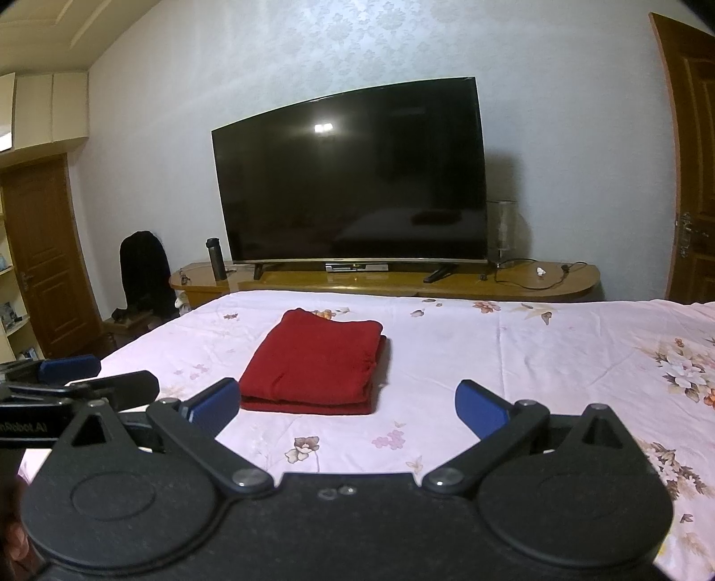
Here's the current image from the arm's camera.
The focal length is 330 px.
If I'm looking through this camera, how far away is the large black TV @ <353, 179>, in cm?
124.0 cm.
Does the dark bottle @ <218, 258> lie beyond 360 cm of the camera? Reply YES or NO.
NO.
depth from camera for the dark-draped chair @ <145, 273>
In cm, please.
210.6 cm.
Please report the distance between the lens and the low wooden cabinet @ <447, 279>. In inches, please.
47.8 in.
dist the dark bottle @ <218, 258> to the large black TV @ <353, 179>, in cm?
73.9 cm.
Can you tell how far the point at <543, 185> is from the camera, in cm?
125.8 cm.
